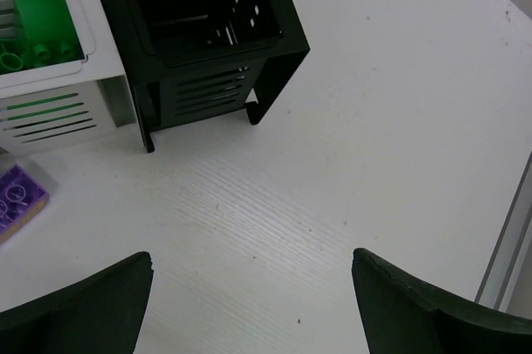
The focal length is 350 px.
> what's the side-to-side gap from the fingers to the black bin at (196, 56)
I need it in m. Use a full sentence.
The side-to-side move that centers the gripper on the black bin at (196, 56) is 0.031 m left.
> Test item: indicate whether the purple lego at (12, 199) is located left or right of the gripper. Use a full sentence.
To line up with the purple lego at (12, 199), the gripper must shift left.
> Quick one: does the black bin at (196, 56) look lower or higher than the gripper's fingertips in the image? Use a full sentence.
The black bin at (196, 56) is higher in the image.
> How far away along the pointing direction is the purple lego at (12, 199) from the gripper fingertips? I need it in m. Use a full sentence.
Along the tool axis, the purple lego at (12, 199) sits beyond the tool tip by 0.093 m.
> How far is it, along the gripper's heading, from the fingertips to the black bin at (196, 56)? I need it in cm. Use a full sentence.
Ignoring sideways offset, the black bin at (196, 56) is ahead of the fingertips along the tool axis by 10.7 cm.
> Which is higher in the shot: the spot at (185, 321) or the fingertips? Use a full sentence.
In the shot, the fingertips appear higher than the spot at (185, 321).
